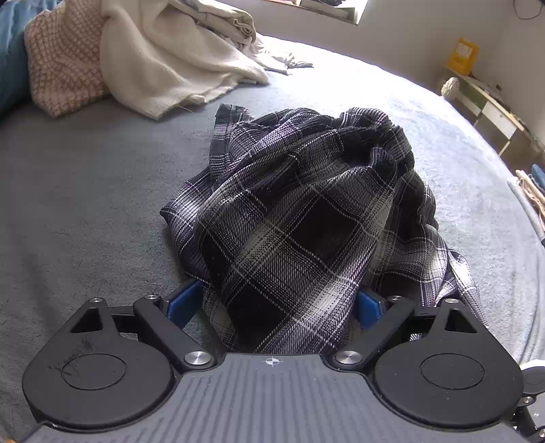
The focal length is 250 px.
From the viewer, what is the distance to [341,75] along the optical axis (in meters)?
0.561

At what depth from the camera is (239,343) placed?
5.02 inches

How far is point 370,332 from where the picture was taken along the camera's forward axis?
72 millimetres

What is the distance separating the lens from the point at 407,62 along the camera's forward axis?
1.274m

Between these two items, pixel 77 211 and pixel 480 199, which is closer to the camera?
pixel 77 211

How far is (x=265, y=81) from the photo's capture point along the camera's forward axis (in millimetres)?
394

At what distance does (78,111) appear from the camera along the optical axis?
0.844 feet

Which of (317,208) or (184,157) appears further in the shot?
(184,157)

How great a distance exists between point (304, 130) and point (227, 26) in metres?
0.447

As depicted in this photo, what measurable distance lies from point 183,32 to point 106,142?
0.266 meters

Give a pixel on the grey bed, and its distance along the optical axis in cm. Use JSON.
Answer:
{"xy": [85, 204], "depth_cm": 17.8}

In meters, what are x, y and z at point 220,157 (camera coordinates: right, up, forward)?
(-0.041, 0.050, 0.187)

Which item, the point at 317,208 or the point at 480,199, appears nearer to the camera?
the point at 317,208

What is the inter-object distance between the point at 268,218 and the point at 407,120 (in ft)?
1.635

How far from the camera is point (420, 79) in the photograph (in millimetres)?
1351

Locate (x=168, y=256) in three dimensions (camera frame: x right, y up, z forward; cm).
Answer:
(-7.6, -2.4, 17.1)

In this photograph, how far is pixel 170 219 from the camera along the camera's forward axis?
175 millimetres

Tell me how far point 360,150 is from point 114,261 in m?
0.182
